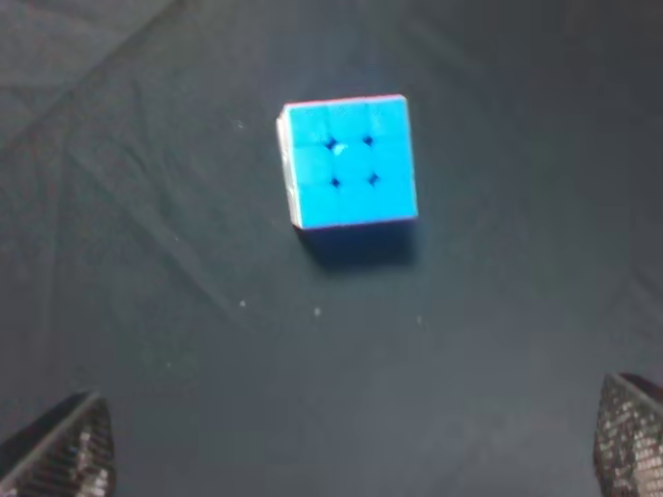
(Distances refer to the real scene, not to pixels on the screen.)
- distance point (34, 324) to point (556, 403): 30.4 cm.
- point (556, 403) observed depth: 39.1 cm.
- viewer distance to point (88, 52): 32.9 cm.
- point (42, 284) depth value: 33.2 cm.
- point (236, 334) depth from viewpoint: 35.2 cm.
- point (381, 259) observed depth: 36.5 cm.
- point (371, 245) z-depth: 36.4 cm.
